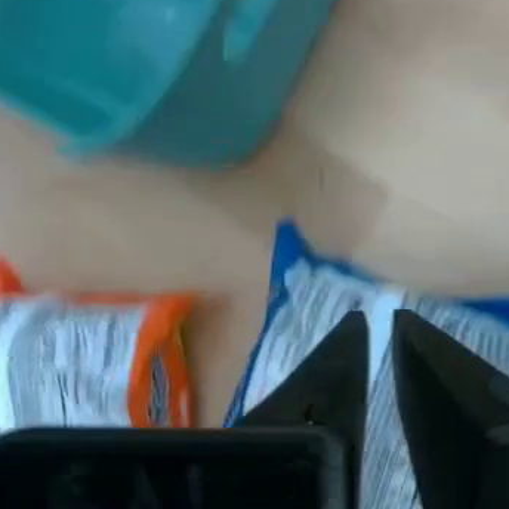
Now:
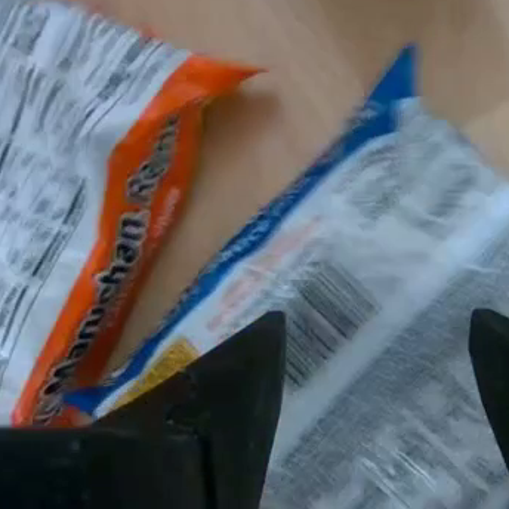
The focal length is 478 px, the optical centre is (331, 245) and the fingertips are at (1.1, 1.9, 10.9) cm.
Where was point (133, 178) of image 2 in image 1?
[149, 408]
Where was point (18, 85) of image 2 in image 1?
[55, 384]
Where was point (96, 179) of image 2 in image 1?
[124, 422]
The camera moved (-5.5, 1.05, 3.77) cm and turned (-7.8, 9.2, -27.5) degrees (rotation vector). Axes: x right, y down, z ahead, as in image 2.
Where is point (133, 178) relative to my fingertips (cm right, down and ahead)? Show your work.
Same point in image 1: (149, 408)
Lens distortion: small
Without the rotation = (149, 408) rotated by (7.8, -9.2, 27.5) degrees = (18, 225)
Disparity in x = 18 - 133 = -115 px
Pixels from centre = 18 - 331 = -313 px
Depth = (focal length * move right - pixels from centre * move ahead) / disparity = (478 * (-5.5) - (-313) * 3.77) / (-115) = (-2629 - (-1180.01)) / (-115) = -1448.99 / (-115) = 12.6 cm
Right of the camera = (x - centre x) * depth / focal length = (133 - 331) * 12.6 / 478 = -5.2 cm
Down from the camera = (y - centre y) * depth / focal length = (178 - 245) * 12.6 / 478 = -1.8 cm
From the fingertips = (right, down, depth) - fingertips = (-5.2, -1.8, 12.6) - (1.1, 1.9, 10.9) = (-6.3, -3.7, 1.7) cm
Between the fingers? no
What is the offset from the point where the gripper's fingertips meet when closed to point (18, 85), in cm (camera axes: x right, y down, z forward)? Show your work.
Same point in image 1: (55, 384)
Lens distortion: small
Without the rotation = (55, 384) rotated by (7.8, -9.2, 27.5) degrees = (-75, 154)
Disparity in x = -75 - 18 = -93 px
Pixels from centre = -75 - 331 = -406 px
Depth = (focal length * move right - pixels from centre * move ahead) / disparity = (478 * (-5.5) - (-406) * 3.77) / (-93) = (-2629 - (-1530.62)) / (-93) = -1098.38 / (-93) = 11.8 cm
Right of the camera = (x - centre x) * depth / focal length = (18 - 331) * 11.8 / 478 = -7.7 cm
Down from the camera = (y - centre y) * depth / focal length = (85 - 245) * 11.8 / 478 = -3.9 cm
From the fingertips = (right, down, depth) - fingertips = (-7.7, -3.9, 11.8) - (1.1, 1.9, 10.9) = (-8.8, -5.8, 0.9) cm
Between the fingers? no
